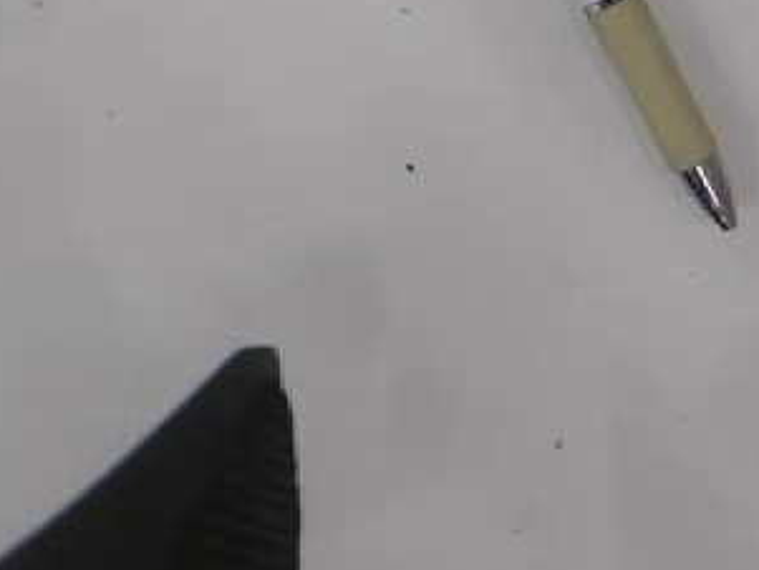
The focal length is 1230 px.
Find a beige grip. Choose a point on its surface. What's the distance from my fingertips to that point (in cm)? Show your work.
Where the fingertips would meet: at (541, 379), depth ≈ 12.1 cm
Beige grip: at (629, 29), depth ≈ 25.1 cm
Ahead = object depth − fingertip depth = 25.1 − 12.1 = 13.0 cm
Right of the fingertips ≈ 1.6 cm
Down from the fingertips ≈ -4.4 cm
Straight-line distance = √(ahead² + right² + down²) = √(13.0² + 1.6² + (-4.4)²) = 13.8 cm
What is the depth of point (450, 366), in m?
0.27
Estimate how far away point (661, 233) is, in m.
0.27
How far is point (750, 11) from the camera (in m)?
0.26
